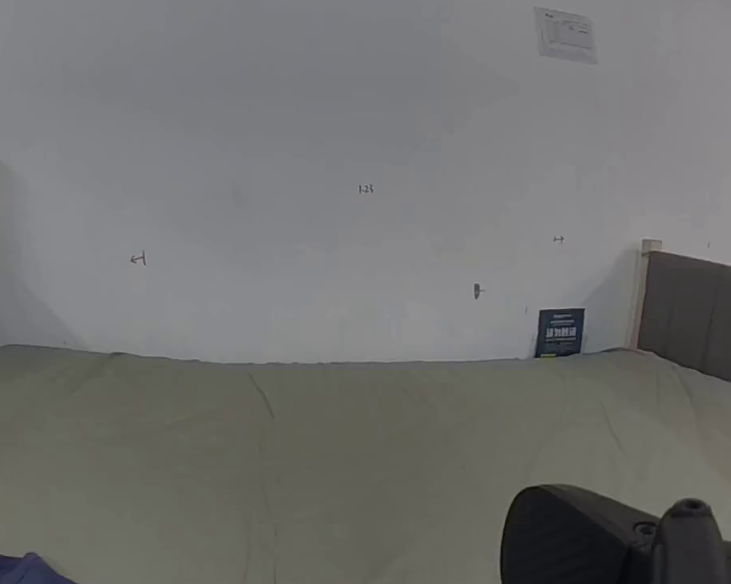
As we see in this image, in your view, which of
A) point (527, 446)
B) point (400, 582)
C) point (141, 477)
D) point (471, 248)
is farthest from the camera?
point (471, 248)

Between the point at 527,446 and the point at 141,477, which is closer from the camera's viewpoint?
the point at 141,477

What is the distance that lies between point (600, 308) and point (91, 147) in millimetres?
1683

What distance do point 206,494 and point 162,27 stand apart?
4.007 feet

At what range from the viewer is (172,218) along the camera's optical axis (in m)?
1.182

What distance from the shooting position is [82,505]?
1.688 feet

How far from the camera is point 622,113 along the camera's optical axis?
1.329 metres

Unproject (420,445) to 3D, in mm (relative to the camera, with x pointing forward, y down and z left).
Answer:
(802, 276, -107)

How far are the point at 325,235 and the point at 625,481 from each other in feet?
3.086

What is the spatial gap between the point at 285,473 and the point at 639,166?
1446 mm

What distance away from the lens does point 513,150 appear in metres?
1.295

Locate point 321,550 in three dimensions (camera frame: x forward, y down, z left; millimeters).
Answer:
(521, 328, 40)

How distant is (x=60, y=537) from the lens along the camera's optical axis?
441 mm

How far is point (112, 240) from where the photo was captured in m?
1.165

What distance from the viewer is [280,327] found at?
1.283 metres

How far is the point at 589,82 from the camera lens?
129.4cm

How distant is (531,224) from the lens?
1.346 meters

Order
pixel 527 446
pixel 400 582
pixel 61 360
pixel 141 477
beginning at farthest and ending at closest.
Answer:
pixel 61 360 > pixel 527 446 > pixel 141 477 > pixel 400 582

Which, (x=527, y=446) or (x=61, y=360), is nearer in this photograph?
(x=527, y=446)

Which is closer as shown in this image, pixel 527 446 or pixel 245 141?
pixel 527 446

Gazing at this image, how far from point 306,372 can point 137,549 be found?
699mm

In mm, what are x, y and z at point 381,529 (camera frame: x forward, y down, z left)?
(574, 320, -36)

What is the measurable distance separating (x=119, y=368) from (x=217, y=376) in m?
0.263
